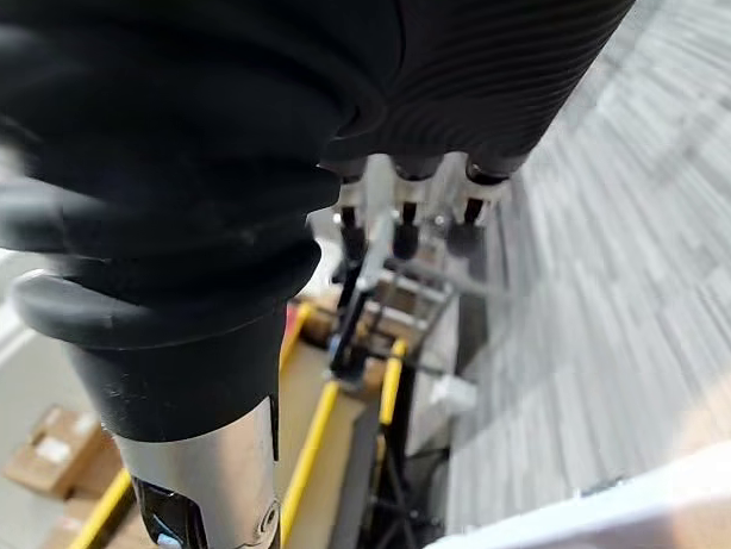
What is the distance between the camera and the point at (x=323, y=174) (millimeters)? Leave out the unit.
64
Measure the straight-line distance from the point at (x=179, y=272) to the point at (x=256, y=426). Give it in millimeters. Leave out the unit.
41
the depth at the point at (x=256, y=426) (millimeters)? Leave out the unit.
77
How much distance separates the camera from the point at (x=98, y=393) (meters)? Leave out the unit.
0.064
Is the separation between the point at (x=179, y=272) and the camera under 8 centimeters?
Yep
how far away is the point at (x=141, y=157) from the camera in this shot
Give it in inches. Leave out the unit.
1.7
